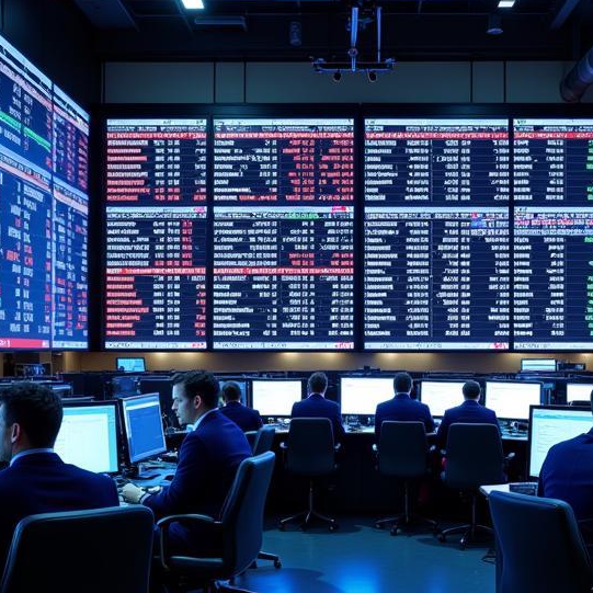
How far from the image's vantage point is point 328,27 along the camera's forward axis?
27.5 feet

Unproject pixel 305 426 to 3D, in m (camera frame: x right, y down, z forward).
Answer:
(0.07, 0.96, 5.65)

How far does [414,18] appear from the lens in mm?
8409

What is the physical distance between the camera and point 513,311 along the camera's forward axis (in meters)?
8.05

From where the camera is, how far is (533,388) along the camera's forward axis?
607cm

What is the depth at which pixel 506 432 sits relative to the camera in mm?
5955

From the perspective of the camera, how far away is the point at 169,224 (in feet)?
27.3

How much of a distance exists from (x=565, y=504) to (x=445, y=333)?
5992 millimetres

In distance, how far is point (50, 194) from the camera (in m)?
7.30

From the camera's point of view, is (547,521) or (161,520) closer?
(547,521)

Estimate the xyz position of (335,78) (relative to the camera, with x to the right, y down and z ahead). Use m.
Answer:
(0.42, -2.24, 8.22)

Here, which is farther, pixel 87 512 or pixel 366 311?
pixel 366 311

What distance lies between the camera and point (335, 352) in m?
8.30

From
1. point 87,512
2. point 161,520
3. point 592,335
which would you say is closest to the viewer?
point 87,512

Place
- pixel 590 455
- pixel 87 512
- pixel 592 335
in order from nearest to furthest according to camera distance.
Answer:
pixel 87 512 < pixel 590 455 < pixel 592 335

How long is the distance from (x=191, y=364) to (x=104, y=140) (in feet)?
8.30

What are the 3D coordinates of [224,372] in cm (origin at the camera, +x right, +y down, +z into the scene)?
(-77, 82, 833)

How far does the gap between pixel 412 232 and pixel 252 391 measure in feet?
8.48

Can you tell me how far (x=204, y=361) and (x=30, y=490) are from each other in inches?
253

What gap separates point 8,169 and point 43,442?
476 cm

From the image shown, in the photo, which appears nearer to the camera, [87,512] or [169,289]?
[87,512]

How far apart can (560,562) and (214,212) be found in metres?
6.49

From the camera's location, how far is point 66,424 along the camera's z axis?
3.52 m
